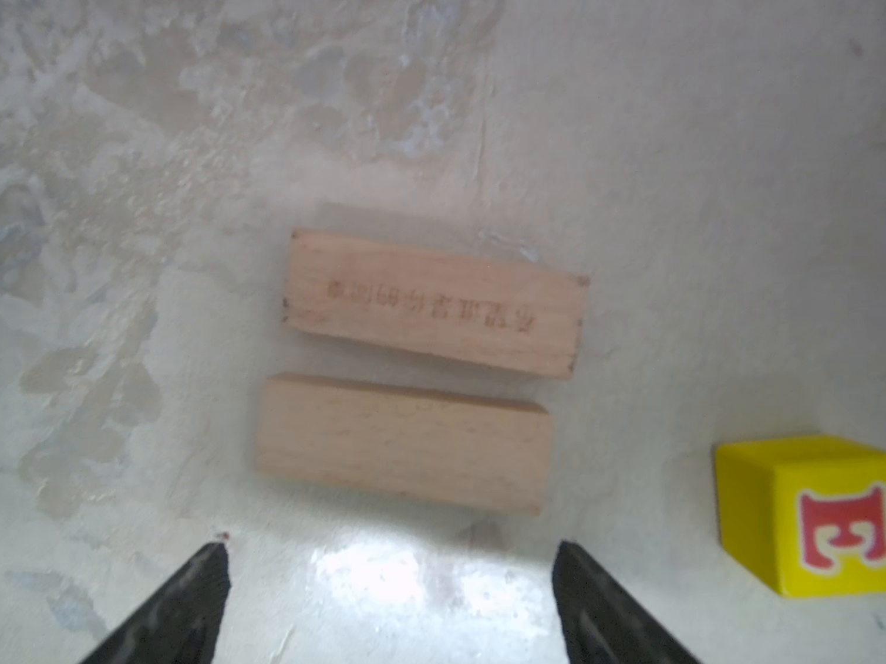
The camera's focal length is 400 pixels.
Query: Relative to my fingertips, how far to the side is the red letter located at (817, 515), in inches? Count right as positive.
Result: 3.8
